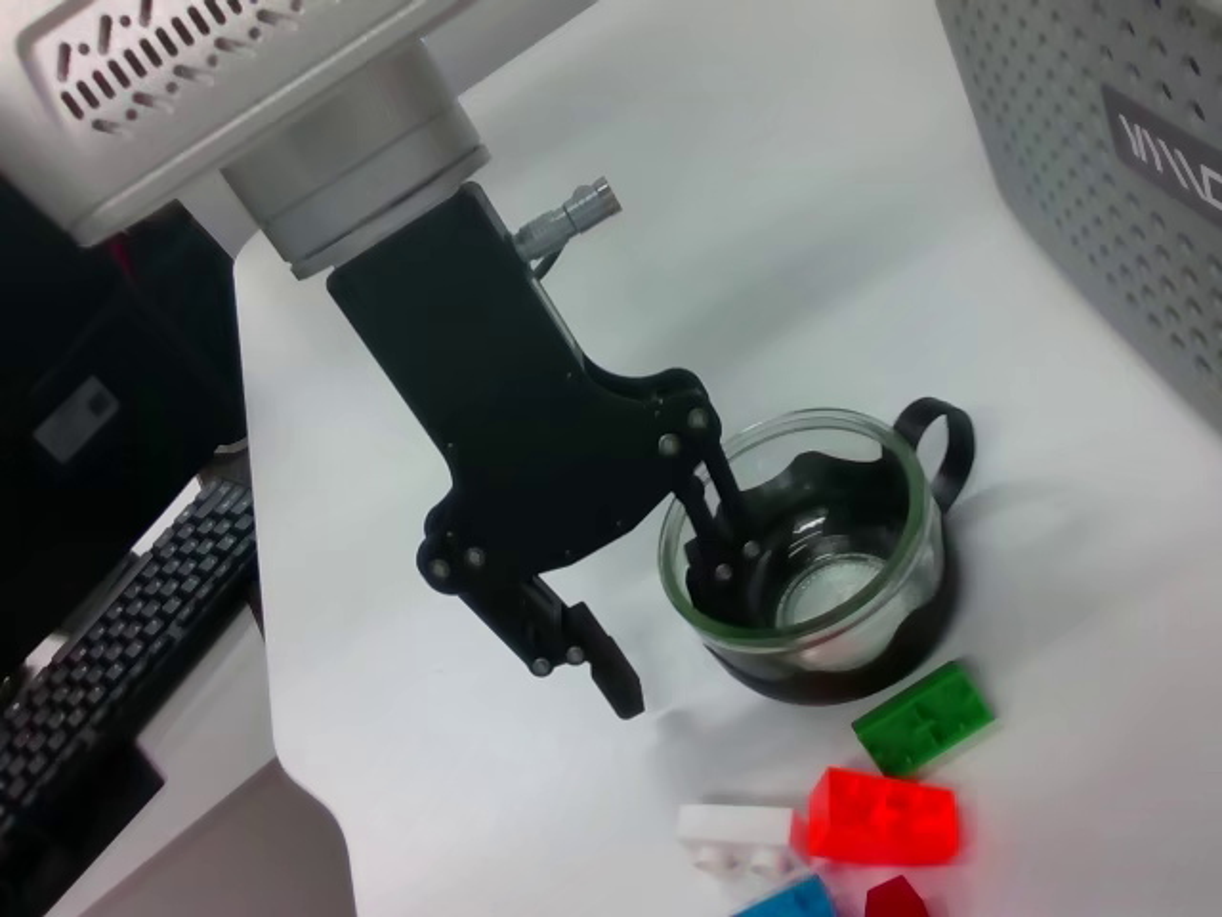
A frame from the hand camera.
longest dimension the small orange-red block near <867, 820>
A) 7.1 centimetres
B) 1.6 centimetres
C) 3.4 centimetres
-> C
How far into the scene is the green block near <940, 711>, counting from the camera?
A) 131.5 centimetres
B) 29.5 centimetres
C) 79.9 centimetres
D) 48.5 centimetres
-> B
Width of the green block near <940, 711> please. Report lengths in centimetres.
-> 1.7 centimetres.
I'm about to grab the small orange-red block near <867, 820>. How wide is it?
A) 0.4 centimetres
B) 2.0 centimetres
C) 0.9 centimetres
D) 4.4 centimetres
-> B
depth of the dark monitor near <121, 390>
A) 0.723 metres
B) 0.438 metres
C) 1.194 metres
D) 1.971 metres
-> A
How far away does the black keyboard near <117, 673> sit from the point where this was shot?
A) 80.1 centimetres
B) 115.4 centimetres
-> A
